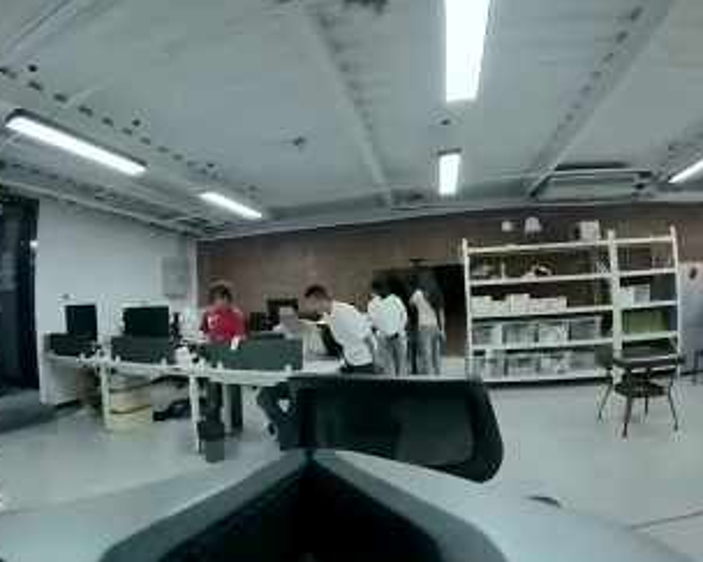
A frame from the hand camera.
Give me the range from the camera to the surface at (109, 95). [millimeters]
2199mm
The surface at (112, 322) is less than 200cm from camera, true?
no
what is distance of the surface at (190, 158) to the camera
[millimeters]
3625mm
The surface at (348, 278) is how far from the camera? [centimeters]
550.0cm
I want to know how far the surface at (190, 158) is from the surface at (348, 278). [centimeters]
293.4cm
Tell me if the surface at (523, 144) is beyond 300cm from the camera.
yes
